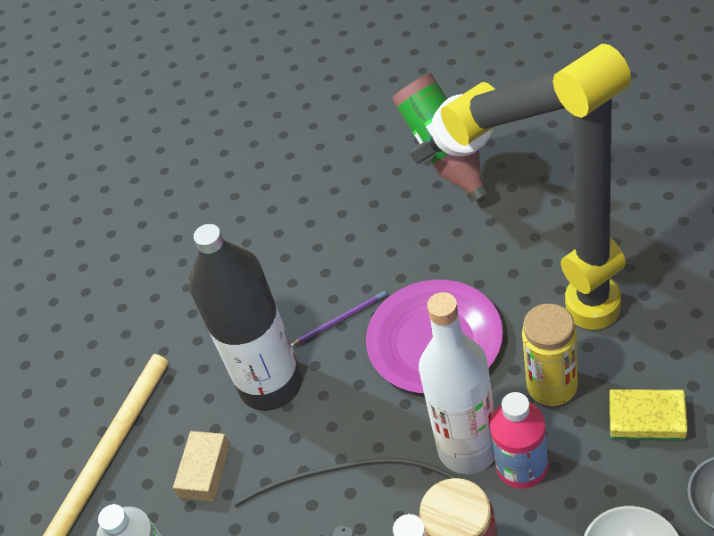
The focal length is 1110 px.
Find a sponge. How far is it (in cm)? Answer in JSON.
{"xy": [648, 414], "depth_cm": 133.3}
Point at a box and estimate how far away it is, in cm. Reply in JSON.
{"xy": [202, 466], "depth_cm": 138.6}
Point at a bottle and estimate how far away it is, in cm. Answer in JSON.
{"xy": [419, 117], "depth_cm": 154.0}
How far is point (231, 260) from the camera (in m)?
1.261
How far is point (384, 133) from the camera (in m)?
1.731
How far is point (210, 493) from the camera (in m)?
1.371
